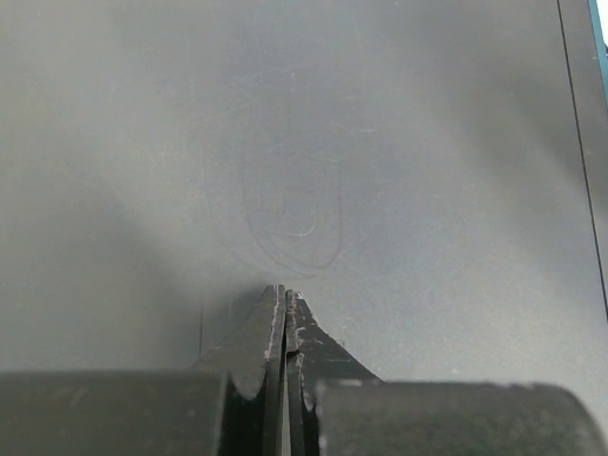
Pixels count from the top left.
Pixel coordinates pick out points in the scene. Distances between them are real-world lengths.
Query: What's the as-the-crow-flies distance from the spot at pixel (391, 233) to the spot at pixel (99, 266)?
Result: approximately 101 mm
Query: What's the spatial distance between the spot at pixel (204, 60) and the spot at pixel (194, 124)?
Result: approximately 27 mm
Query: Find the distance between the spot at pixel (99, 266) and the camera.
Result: approximately 146 mm
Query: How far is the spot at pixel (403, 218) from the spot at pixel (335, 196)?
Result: approximately 27 mm
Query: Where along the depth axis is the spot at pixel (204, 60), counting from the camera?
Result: approximately 173 mm
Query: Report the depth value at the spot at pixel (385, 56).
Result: approximately 188 mm
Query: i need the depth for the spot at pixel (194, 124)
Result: approximately 165 mm
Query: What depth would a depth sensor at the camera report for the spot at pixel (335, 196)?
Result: approximately 168 mm
